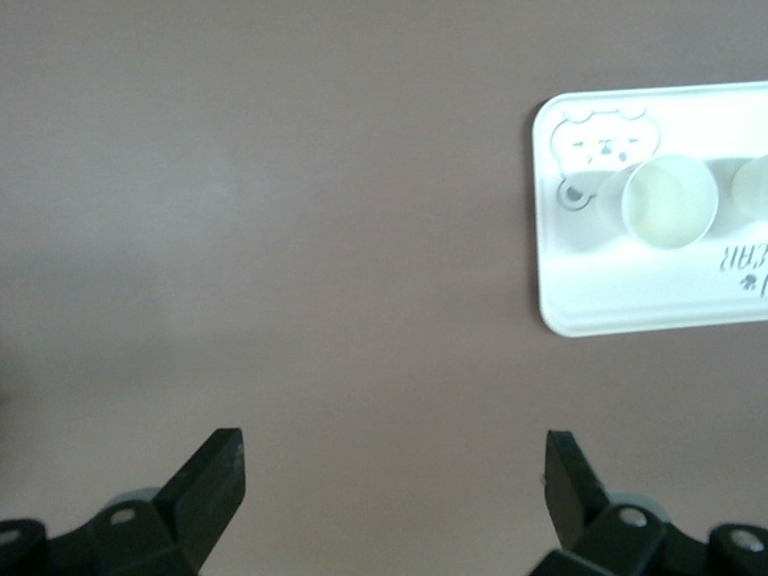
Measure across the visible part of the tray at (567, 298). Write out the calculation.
Actual size ~ 22.3 cm
Edges: (685, 88), (700, 325)
Size in pixels = sqrt((700 - 685)**2 + (325 - 88)**2) = 237 px
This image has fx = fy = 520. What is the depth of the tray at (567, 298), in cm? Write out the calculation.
Depth = focal length * actual size / size in pixels = 520 * 22.3 / 237 = 48.9 cm
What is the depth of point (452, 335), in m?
0.49
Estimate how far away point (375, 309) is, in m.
0.48
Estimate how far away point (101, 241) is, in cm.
46.3
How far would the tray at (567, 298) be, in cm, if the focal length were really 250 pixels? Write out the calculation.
Depth = focal length * actual size / size in pixels = 250 * 22.3 / 237 = 23.5 cm
